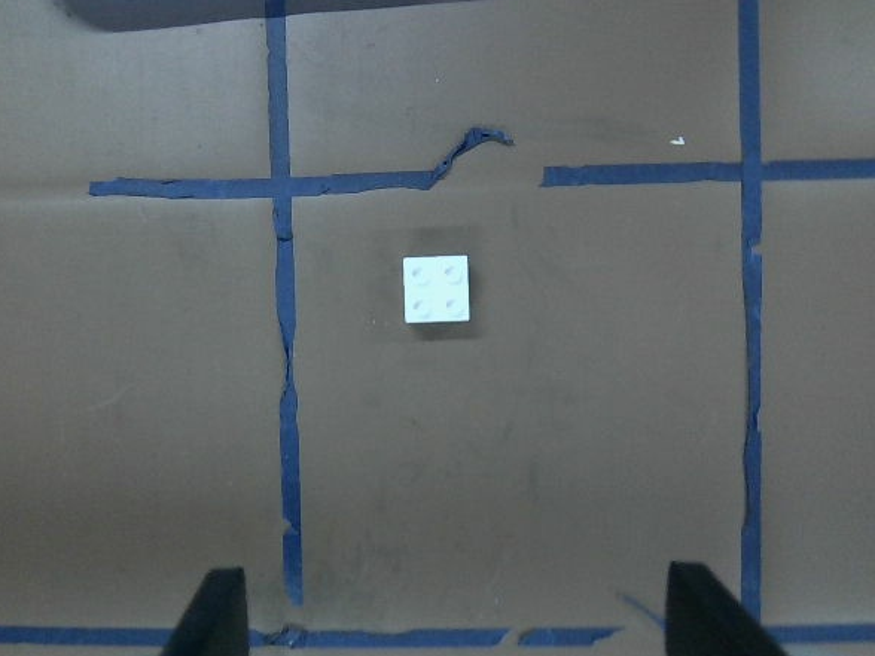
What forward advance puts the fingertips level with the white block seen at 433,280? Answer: about 18.5 cm
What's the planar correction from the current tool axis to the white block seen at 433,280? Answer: 0.3 cm to the right; 6.8 cm up
